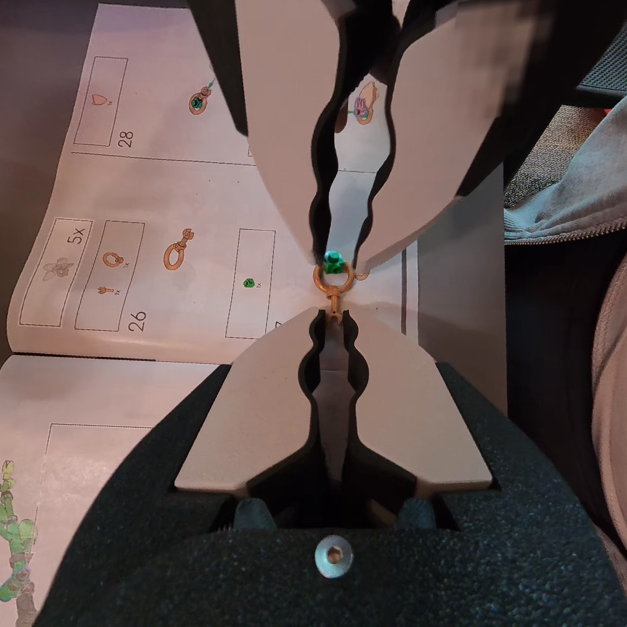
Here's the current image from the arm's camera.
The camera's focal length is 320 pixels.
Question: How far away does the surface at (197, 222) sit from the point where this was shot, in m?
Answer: 0.162

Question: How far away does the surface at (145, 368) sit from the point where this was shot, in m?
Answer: 0.143

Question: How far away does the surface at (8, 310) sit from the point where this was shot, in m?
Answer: 0.152

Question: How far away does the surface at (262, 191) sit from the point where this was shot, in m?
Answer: 0.165

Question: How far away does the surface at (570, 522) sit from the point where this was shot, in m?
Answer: 0.052

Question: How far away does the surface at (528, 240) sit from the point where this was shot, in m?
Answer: 0.206

